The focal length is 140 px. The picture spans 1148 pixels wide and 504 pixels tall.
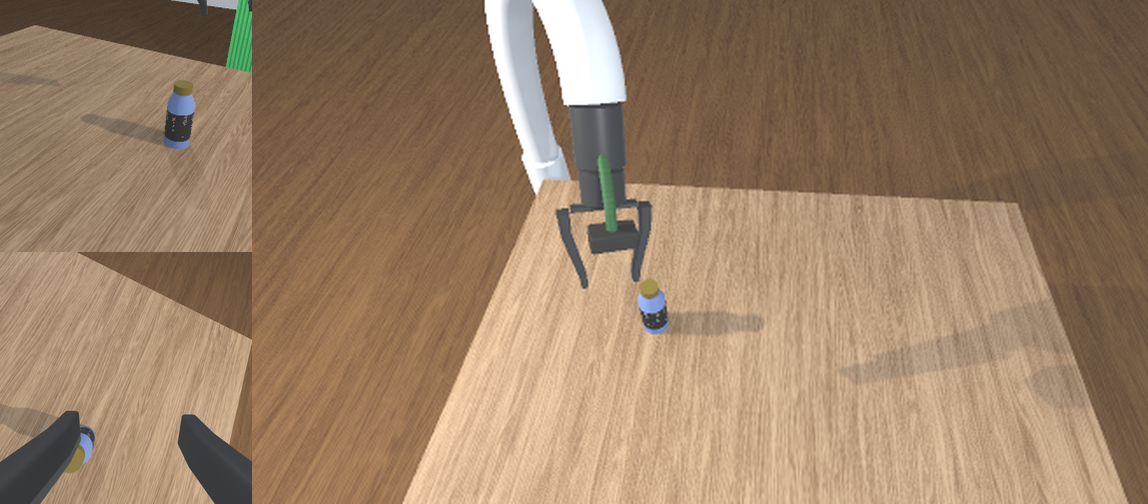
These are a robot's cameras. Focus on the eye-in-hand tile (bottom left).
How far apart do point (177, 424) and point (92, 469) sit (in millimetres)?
198

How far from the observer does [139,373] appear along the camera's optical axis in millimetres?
318

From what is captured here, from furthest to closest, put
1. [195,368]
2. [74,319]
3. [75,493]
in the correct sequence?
[195,368]
[74,319]
[75,493]

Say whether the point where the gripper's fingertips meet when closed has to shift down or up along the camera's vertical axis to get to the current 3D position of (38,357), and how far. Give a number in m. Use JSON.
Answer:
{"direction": "up", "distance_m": 0.074}

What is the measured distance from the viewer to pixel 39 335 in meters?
0.298

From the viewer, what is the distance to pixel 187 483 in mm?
292

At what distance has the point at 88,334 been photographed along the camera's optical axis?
0.315 meters

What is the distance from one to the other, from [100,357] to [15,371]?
0.169 metres

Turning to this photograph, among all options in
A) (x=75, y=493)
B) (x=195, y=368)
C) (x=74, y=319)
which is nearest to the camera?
(x=75, y=493)

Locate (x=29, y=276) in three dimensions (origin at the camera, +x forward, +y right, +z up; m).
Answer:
(0.317, -0.220, 0.230)

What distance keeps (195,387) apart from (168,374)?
74mm

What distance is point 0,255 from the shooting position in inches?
12.40

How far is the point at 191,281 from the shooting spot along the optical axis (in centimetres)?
136.4

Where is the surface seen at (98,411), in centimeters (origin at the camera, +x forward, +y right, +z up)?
(29.0, -5.9, -7.0)

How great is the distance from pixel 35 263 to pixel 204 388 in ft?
1.629

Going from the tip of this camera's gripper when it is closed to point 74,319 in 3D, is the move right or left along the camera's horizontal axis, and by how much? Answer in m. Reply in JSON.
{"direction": "left", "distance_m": 0.120}

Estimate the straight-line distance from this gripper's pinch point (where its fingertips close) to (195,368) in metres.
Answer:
0.311

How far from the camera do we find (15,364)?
0.923 feet

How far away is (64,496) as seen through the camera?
25.6cm

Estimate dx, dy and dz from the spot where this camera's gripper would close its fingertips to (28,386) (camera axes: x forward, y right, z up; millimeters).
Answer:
(193, -197, 14)

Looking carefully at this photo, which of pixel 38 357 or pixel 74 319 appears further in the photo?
pixel 74 319

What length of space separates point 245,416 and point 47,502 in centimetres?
151.7

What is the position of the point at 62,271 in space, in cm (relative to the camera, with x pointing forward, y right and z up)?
(33.1, -15.2, 25.3)

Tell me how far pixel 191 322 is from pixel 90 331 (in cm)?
25.7

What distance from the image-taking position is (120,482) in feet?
0.898

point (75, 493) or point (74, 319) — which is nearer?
point (75, 493)

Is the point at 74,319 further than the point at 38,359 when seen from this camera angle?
Yes
